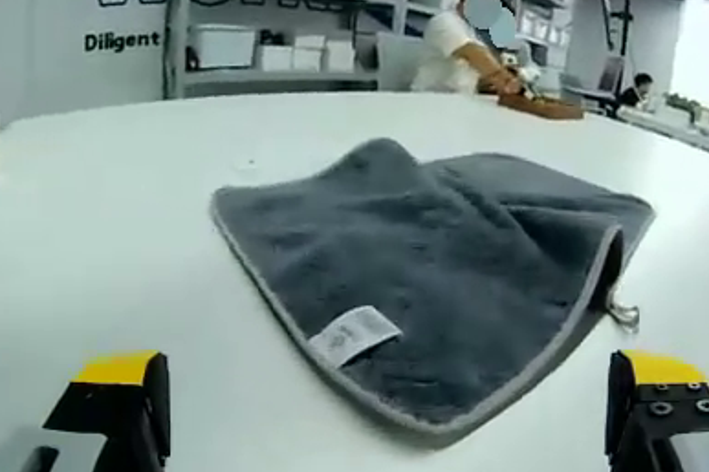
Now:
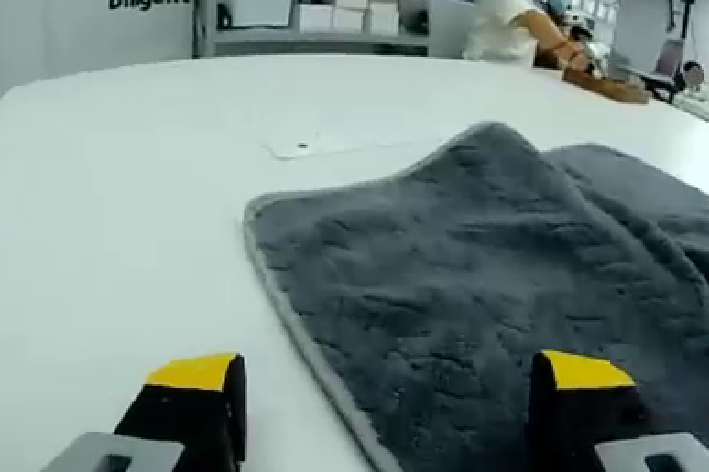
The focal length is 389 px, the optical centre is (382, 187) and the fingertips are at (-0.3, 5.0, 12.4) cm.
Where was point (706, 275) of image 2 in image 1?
[523, 224]
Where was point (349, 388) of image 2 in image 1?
[268, 283]
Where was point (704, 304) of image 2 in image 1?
[516, 241]
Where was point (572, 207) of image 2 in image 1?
[424, 187]
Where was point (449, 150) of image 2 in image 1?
[348, 158]
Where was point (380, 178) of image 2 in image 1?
[300, 178]
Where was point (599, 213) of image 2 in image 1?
[447, 190]
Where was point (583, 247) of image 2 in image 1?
[426, 209]
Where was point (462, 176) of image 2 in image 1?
[355, 173]
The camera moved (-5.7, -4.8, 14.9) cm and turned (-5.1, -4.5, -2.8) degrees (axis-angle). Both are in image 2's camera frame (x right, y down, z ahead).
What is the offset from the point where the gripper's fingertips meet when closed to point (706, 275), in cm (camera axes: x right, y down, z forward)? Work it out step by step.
Same point in image 1: (523, 224)
Lens distortion: too large to triangulate
Depth by eye: about 19.0 cm
Right of the camera: about 22.0 cm
Down from the camera: about 5.9 cm
From the fingertips = (right, down, depth) - fingertips = (22.0, 5.9, 19.0) - (-0.3, 5.0, 12.4) = (22.3, 0.9, 6.6) cm
Between the fingers? no
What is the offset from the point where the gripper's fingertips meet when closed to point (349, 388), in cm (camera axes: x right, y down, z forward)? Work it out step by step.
Same point in image 1: (268, 283)
Lens distortion: too large to triangulate
Depth by eye: about 13.8 cm
Right of the camera: about -1.3 cm
Down from the camera: about 7.9 cm
From the fingertips = (right, down, depth) - fingertips = (-1.3, 7.9, 13.8) - (-0.3, 5.0, 12.4) = (-1.0, 2.9, 1.4) cm
Between the fingers? no
